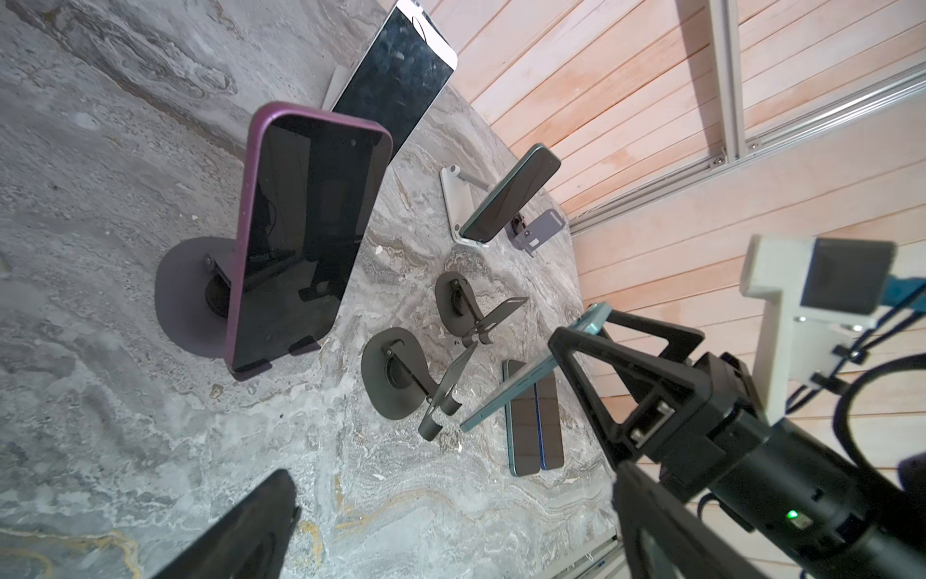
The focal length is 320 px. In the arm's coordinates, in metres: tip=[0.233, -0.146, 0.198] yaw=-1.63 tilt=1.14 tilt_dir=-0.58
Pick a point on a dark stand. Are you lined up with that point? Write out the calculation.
Dark stand: pixel (396, 375)
Spot straight below the gripper: (232, 477)
Offset right in the picture ≈ 0.122 m
Offset up in the picture ≈ 0.081 m
Picture right, in the arm's axes = (cos(yaw), sin(yaw)) = (cos(-1.63), sin(-1.63)) = (-0.059, -0.998)
Picture up, in the arm's axes = (-sin(yaw), cos(yaw)) = (0.998, -0.059)
Move = offset right * picture right + offset up * picture up = 0.122 * (-0.059, -0.998) + 0.081 * (0.998, -0.059) = (0.074, -0.127) m
Target = tip + move = (0.233, -0.146) + (0.074, -0.127) = (0.307, -0.273) m
Length of the move = sqrt(0.074^2 + (-0.127)^2) = 0.147 m
Lined up (within 0.02 m)? 0.147 >= 0.02, so no
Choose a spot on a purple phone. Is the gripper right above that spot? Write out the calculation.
Purple phone: pixel (300, 235)
Spot straight below the gripper: (232, 477)
Offset right in the picture ≈ -0.030 m (as if seen from straight overhead; perspective puts the point's pixel right of the landing spot)
Offset up in the picture ≈ 0.103 m
Picture right, in the arm's axes = (cos(yaw), sin(yaw)) = (cos(-1.63), sin(-1.63)) = (-0.059, -0.998)
Picture up, in the arm's axes = (-sin(yaw), cos(yaw)) = (0.998, -0.059)
Move = offset right * picture right + offset up * picture up = -0.030 * (-0.059, -0.998) + 0.103 * (0.998, -0.059) = (0.105, 0.024) m
Target = tip + move = (0.233, -0.146) + (0.105, 0.024) = (0.338, -0.122) m
Length of the move = sqrt(0.105^2 + 0.024^2) = 0.108 m
Lined up (within 0.02 m)? 0.108 >= 0.02, so no
